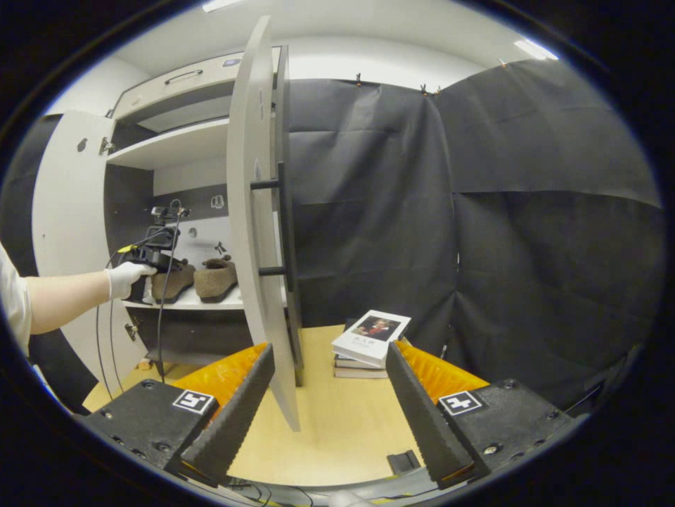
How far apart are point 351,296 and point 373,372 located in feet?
1.673

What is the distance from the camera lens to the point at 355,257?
102.3 cm

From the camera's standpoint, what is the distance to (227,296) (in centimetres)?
49.6

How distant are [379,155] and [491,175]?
0.526 metres

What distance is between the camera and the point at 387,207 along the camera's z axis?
1005 mm

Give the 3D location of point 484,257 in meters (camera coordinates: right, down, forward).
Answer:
(0.673, 0.016, 0.874)

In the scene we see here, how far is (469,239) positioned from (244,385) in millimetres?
1094

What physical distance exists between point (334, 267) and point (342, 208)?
0.989 feet

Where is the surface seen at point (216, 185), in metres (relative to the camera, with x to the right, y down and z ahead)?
(-0.400, -0.259, 0.638)

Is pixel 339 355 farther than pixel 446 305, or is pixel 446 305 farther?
pixel 446 305

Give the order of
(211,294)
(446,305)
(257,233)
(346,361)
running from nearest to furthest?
(257,233), (211,294), (346,361), (446,305)

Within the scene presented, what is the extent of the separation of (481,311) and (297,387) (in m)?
0.919

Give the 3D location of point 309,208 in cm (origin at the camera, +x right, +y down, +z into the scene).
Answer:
(-12.0, -22.0, 94.0)

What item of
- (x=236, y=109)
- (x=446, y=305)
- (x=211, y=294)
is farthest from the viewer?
(x=446, y=305)

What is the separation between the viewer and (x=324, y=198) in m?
0.947

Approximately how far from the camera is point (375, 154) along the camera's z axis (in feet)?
3.114

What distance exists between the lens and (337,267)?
1015 millimetres

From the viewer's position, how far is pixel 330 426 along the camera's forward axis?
0.391 metres

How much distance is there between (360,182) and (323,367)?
85.5 cm

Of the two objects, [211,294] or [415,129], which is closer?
[211,294]

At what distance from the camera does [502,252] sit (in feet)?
2.540

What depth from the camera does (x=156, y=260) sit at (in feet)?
1.218
